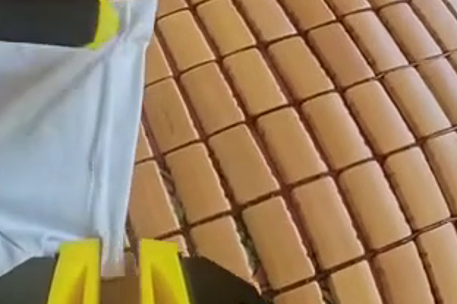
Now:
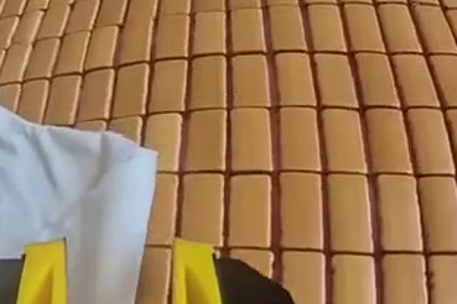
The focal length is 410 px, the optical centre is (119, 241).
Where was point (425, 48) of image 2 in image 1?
out of view
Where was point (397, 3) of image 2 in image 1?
out of view
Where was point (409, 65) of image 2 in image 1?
out of view
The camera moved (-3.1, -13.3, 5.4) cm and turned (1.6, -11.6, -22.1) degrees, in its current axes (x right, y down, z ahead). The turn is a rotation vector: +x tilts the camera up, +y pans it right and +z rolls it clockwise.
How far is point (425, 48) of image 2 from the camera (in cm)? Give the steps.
In image 1: out of view, so can't triangulate
Estimated depth ≈ 18.1 cm
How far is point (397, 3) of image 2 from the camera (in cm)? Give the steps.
In image 1: out of view, so can't triangulate
Estimated depth ≈ 19.4 cm
